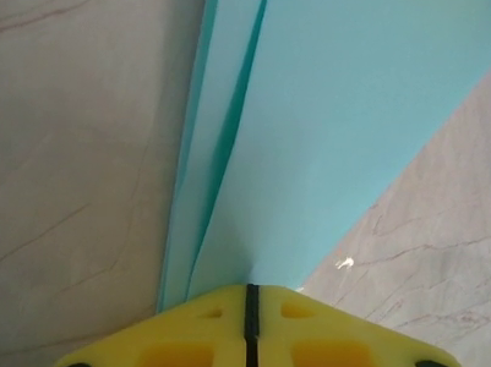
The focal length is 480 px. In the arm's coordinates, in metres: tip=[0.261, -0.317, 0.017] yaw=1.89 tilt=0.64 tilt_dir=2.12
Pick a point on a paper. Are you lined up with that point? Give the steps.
Paper: pixel (385, 23)
Going straight down, the gripper lands at: (244, 306)
Gap right in the picture ≈ 0.033 m
Gap up in the picture ≈ 0.052 m
Picture right, in the arm's axes = (cos(yaw), sin(yaw)) = (cos(1.89), sin(1.89)) = (-0.314, 0.949)
Picture up, in the arm's axes = (-sin(yaw), cos(yaw)) = (-0.949, -0.314)
Move = gap right * picture right + gap up * picture up = 0.033 * (-0.314, 0.949) + 0.052 * (-0.949, -0.314) = (-0.060, 0.015) m
New position = tip + move = (0.261, -0.317) + (-0.060, 0.015) = (0.201, -0.302) m
Length of the move = sqrt((-0.060)^2 + 0.015^2) = 0.062 m
Lined up (within 0.02 m)? 0.062 >= 0.02, so no
